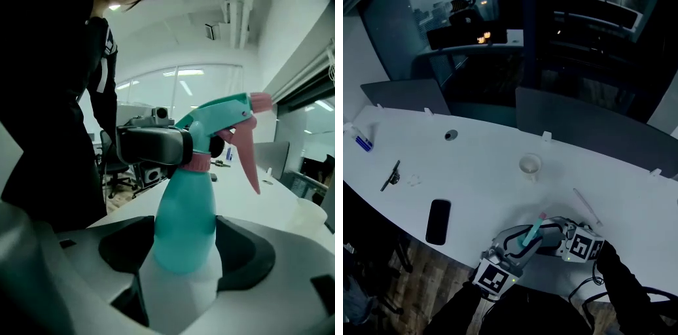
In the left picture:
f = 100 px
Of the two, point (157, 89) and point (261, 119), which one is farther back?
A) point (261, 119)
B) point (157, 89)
B
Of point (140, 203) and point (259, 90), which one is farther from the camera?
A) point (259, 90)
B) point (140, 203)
A
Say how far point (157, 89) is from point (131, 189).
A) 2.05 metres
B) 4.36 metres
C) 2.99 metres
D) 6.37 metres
A
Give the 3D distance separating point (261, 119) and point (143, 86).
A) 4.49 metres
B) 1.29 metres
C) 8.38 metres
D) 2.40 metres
D
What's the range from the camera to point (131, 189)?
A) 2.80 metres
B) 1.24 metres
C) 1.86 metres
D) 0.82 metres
C
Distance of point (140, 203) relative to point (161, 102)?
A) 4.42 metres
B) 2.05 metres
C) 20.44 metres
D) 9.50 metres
B
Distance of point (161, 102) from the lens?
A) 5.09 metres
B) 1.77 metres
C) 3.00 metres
B
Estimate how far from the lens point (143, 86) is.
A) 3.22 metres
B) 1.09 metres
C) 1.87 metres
C
